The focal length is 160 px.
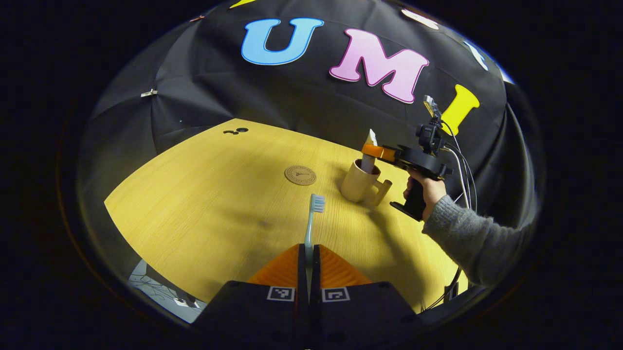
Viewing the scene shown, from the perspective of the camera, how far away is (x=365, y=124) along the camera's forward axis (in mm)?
595

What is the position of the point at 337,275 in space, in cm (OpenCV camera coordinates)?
(1.7, 7.1, 8.2)

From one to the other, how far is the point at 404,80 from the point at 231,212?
0.741 meters

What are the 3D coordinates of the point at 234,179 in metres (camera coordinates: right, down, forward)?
(-0.193, 0.001, 0.363)

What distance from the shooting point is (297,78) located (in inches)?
19.36

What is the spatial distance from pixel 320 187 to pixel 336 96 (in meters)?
0.413

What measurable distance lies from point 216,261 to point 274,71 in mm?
705

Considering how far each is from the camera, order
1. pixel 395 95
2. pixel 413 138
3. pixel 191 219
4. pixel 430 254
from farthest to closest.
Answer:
pixel 413 138 > pixel 395 95 > pixel 430 254 > pixel 191 219

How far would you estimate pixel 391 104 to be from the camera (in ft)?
1.630

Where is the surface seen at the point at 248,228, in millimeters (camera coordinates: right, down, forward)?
(-118, 106, 265)

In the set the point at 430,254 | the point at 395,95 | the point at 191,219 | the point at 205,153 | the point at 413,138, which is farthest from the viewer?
the point at 413,138

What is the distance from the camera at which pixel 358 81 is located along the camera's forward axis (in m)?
0.459

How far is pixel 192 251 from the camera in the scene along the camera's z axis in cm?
18.2

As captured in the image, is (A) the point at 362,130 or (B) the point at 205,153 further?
(A) the point at 362,130

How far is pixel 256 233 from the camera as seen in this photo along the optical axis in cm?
26.1

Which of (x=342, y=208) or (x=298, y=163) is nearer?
(x=342, y=208)

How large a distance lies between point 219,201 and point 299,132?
52.5 cm

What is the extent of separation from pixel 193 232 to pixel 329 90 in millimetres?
654

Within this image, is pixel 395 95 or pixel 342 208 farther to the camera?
pixel 395 95

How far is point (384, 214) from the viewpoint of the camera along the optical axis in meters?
0.393

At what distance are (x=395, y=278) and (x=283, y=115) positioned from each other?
75.7cm

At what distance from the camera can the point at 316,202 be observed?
0.168 m

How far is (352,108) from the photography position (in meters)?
0.555
